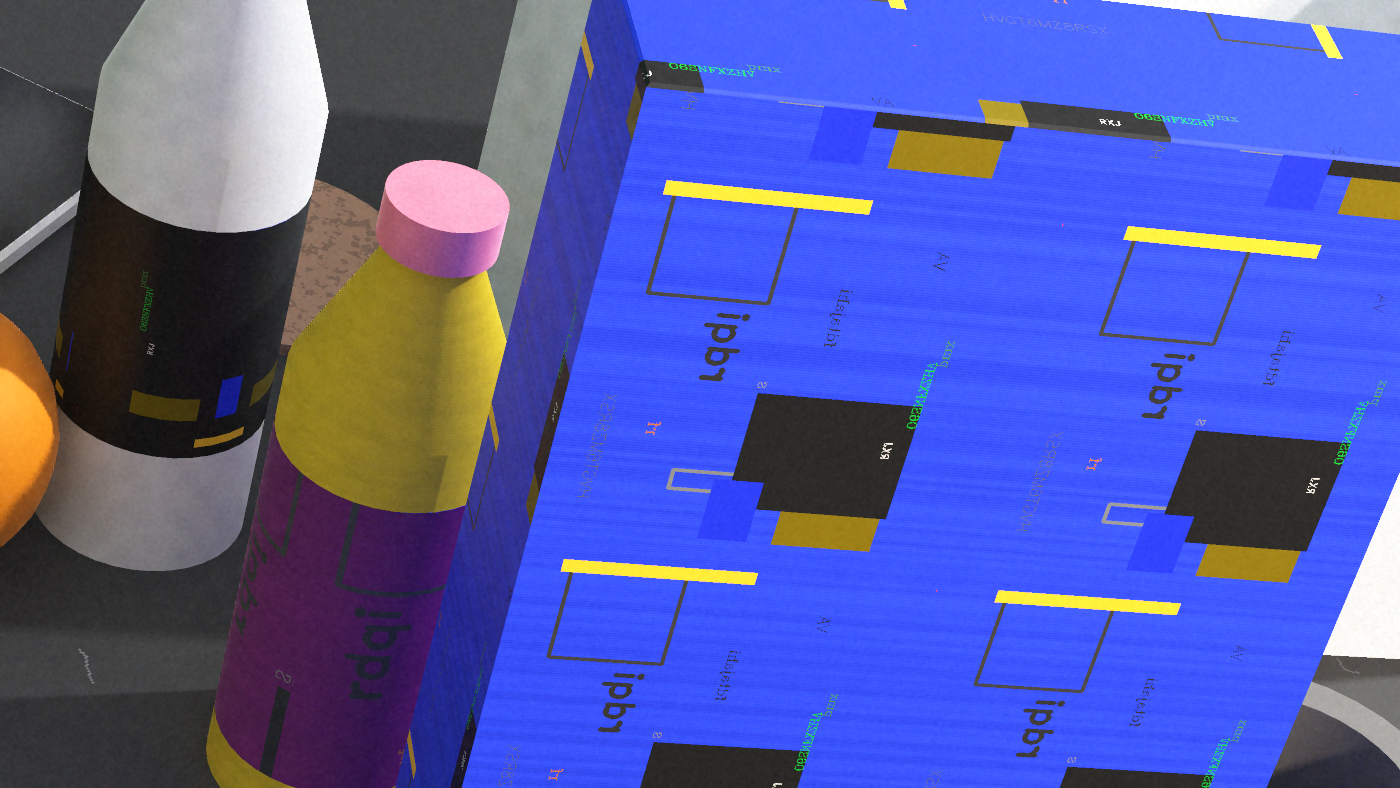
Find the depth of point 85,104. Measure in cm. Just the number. 126.3
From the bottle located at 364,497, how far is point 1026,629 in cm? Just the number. 16.8
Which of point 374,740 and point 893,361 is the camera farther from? point 374,740
